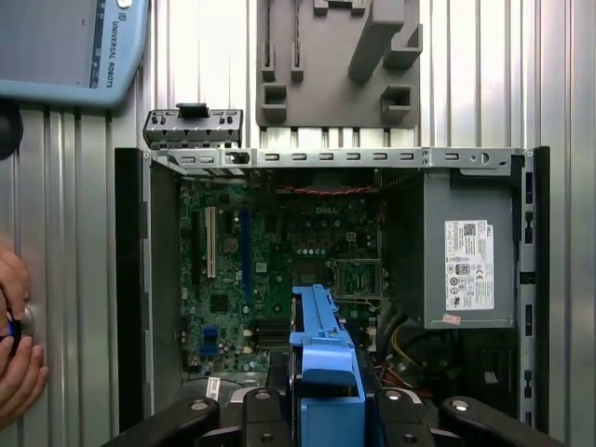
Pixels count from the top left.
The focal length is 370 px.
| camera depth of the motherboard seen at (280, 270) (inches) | 17.9 |
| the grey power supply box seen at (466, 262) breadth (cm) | 12.7 |
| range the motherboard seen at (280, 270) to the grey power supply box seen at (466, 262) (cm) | 21.8 |
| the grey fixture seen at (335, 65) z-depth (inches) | 18.3 |
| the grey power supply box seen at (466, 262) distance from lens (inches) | 12.5 |
